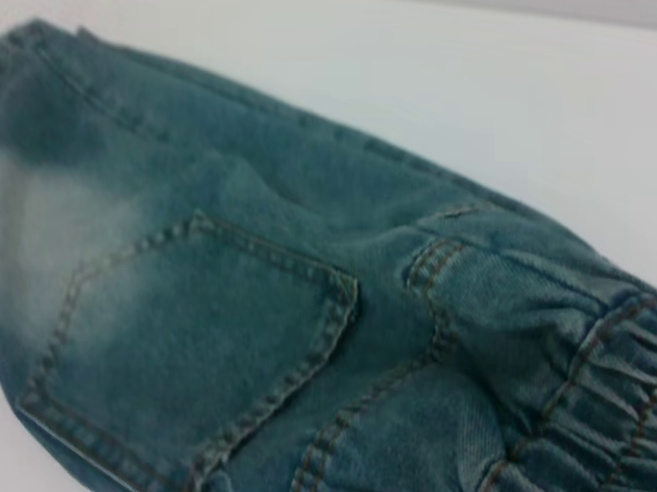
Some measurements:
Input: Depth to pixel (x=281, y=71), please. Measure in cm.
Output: 40.2 centimetres.
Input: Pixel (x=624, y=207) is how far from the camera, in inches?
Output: 10.9 inches.
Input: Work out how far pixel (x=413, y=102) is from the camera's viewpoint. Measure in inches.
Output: 13.8 inches.
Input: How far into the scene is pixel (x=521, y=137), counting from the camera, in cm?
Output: 31.4 centimetres.
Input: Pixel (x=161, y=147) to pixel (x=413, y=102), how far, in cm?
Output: 14.5 centimetres.
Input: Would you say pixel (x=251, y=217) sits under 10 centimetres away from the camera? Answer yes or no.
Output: No.
